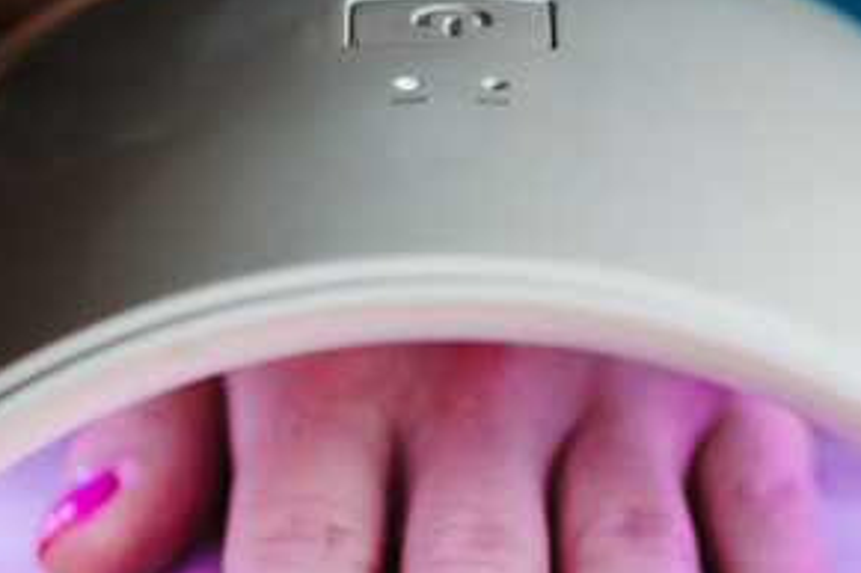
<question>From where this photo was taken, how far away is the power button? (in cm)</question>
<answer>40.2 cm</answer>
